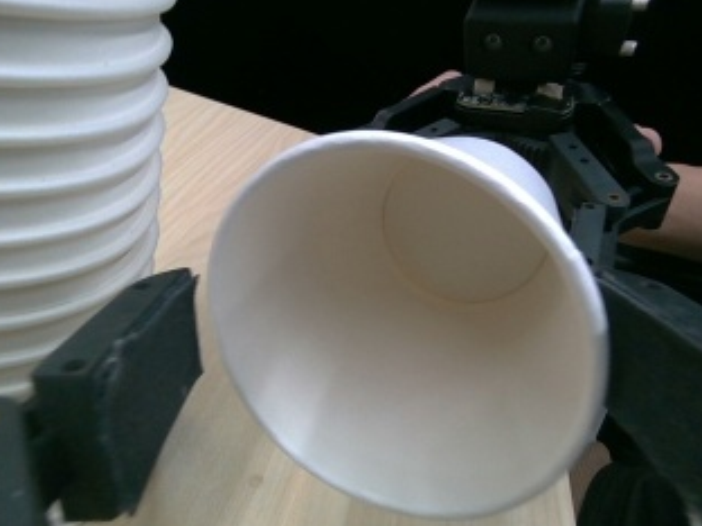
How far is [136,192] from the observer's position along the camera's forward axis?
0.421 ft

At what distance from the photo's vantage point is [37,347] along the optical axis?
4.93 inches

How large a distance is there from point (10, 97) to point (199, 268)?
0.23 metres

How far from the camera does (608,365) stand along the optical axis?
0.08m

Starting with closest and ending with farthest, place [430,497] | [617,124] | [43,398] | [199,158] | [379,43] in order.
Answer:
[43,398]
[430,497]
[617,124]
[199,158]
[379,43]

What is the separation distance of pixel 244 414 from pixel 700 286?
1.180 ft

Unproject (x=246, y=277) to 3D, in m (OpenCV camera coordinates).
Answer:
(-0.023, 0.003, 0.106)

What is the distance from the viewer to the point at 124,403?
0.07 m

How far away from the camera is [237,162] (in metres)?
0.45

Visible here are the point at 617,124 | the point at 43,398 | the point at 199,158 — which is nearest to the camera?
the point at 43,398

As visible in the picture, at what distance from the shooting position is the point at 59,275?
0.12m

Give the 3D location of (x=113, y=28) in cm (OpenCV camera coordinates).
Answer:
(-5.0, -5.0, 10.2)

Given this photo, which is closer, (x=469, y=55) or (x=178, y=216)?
(x=469, y=55)

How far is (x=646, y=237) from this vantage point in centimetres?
36.0

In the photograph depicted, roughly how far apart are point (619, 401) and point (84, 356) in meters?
0.08

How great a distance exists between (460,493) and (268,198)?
0.252ft

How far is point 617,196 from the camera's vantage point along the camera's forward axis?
165mm

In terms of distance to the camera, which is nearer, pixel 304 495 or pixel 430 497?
pixel 430 497

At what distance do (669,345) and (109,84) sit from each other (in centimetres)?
11.6

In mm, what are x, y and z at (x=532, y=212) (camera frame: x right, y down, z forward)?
(28, -8, 75)

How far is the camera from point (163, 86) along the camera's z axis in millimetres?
126

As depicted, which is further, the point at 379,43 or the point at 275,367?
the point at 379,43
